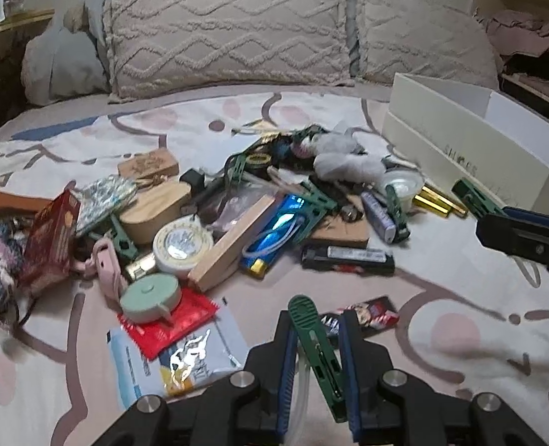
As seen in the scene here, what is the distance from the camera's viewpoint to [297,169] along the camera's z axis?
377 mm

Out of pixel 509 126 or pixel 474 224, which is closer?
pixel 474 224

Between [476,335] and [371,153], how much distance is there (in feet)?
0.989

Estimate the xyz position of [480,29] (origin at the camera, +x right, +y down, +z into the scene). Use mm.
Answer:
(793, -820, 857)

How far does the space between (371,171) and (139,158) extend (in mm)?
294

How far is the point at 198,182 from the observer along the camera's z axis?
322 millimetres

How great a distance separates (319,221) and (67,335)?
234 mm

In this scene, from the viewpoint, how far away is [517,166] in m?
0.246

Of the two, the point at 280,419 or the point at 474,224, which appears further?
the point at 474,224

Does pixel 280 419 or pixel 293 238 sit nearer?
pixel 280 419

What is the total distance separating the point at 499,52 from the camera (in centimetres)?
100.3

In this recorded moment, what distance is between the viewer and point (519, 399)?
0.140 metres

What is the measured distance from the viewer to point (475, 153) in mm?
303

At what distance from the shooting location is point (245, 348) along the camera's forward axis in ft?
0.628

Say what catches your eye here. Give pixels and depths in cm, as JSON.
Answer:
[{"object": "patterned bedspread", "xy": [468, 339], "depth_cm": 19.0}, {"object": "green plastic clip", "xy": [314, 349], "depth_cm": 10.5}]

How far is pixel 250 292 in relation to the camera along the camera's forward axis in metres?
0.236

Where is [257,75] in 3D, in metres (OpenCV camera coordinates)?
(-0.053, -0.382, 0.734)

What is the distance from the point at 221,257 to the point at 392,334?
0.140 metres
